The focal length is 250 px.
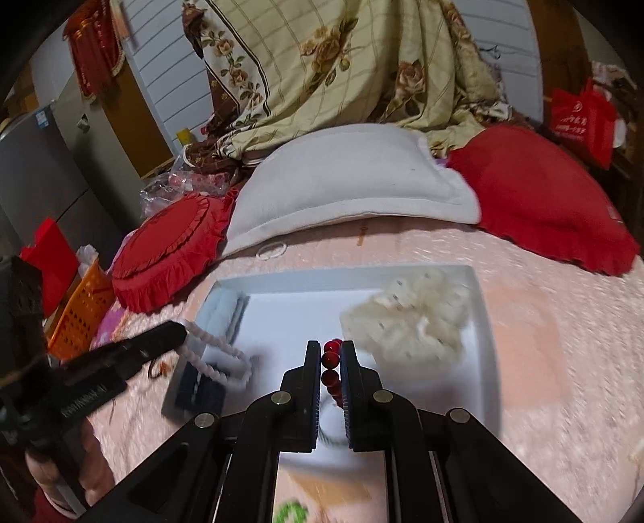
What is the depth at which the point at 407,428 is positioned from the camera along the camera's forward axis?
0.062m

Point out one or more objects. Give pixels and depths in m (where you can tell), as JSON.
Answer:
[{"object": "red bead bracelet", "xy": [330, 357]}, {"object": "cream scrunchie", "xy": [410, 317], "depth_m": 0.220}]

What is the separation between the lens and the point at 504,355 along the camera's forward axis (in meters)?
0.191

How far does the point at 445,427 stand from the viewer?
0.208 feet

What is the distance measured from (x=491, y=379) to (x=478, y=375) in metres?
0.022

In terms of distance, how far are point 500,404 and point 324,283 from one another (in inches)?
9.17

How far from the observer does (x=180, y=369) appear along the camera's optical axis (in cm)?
25.5

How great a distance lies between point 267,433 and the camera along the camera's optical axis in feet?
0.197

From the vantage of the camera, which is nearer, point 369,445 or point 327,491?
point 369,445

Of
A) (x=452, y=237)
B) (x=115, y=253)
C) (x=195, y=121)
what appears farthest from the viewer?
(x=115, y=253)

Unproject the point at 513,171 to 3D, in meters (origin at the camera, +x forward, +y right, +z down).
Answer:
(0.271, 0.293, -0.177)

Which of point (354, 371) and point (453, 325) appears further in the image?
point (453, 325)

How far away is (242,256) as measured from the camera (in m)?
0.399

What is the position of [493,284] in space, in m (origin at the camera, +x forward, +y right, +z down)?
(0.243, 0.199, -0.001)

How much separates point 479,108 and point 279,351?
3.084ft

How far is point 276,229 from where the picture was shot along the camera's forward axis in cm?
35.9

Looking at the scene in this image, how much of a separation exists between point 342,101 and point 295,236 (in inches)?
18.65

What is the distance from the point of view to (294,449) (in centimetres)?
6.7
